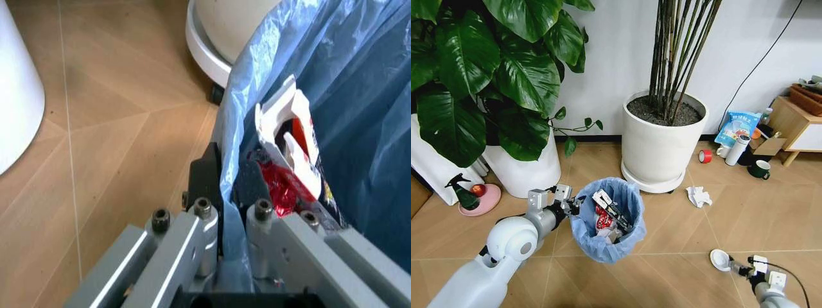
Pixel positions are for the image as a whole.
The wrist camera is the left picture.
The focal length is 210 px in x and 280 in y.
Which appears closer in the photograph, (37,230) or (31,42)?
(37,230)

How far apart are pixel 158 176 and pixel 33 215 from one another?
253mm

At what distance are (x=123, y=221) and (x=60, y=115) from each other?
0.864 ft

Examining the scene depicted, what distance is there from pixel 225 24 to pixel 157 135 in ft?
0.846

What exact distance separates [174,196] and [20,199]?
30.7 centimetres

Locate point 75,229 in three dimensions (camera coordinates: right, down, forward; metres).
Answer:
(-0.257, 0.111, 0.414)

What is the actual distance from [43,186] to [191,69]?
17.81 inches

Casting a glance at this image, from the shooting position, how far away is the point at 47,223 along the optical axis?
0.408 metres

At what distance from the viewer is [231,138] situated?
114mm

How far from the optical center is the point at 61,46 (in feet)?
1.948

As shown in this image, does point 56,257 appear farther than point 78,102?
No

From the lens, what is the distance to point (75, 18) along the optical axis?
2.132ft

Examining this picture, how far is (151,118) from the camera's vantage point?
55.6 cm

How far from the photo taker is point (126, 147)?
1.663 feet

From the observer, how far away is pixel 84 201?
17.26 inches

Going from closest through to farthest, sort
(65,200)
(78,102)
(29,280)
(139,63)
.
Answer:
(29,280), (65,200), (78,102), (139,63)

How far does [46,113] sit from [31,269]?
274mm

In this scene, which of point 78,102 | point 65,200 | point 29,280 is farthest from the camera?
point 78,102

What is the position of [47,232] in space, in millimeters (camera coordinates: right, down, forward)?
(-303, 115, 402)

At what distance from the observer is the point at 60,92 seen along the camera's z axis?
53.4cm

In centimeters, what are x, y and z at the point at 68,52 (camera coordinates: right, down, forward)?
(-38.7, -22.0, 59.1)

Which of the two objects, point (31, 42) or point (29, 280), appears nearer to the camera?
point (29, 280)

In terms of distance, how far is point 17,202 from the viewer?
0.413 metres
